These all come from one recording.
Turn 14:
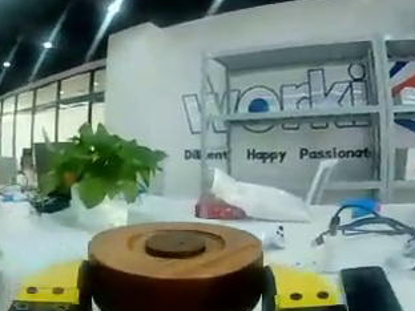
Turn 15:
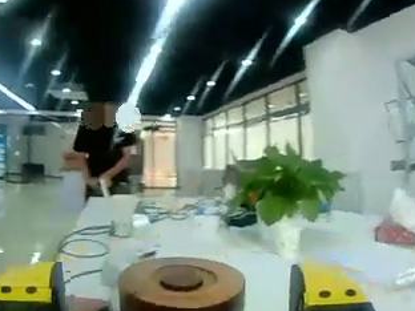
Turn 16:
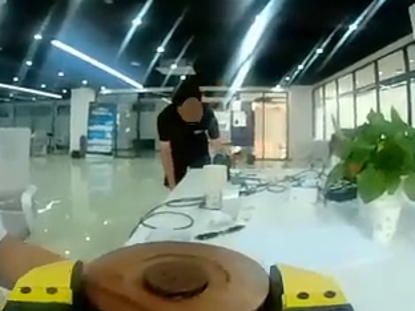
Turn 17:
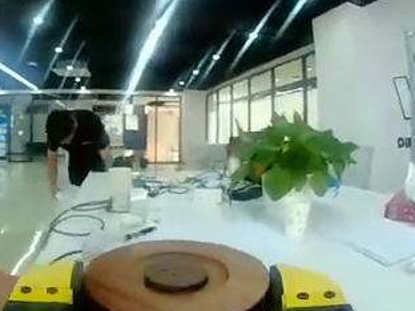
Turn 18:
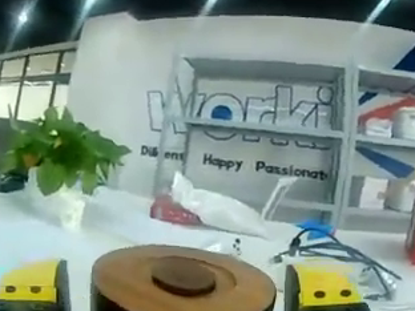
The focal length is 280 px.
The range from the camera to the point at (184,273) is 0.10 meters.
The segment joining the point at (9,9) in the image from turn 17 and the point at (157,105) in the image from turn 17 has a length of 3.38 meters.
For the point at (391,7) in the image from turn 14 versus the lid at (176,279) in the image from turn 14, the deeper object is the point at (391,7) in the image from turn 14.
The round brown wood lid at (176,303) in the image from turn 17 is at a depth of 0.08 meters.
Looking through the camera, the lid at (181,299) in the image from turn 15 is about 0.13 meters away.
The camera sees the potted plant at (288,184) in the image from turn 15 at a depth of 0.79 meters.
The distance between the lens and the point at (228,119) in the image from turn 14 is 2.50 meters.
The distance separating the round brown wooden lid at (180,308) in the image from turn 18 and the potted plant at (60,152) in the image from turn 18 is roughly 0.70 meters.
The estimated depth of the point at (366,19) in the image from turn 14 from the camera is 2.45 meters.
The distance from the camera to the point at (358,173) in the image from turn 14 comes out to 2.43 meters.
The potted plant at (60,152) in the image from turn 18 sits 0.67 meters from the camera.
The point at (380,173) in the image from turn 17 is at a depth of 2.65 meters.
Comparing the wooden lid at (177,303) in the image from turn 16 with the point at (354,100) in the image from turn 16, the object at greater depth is the point at (354,100) in the image from turn 16.
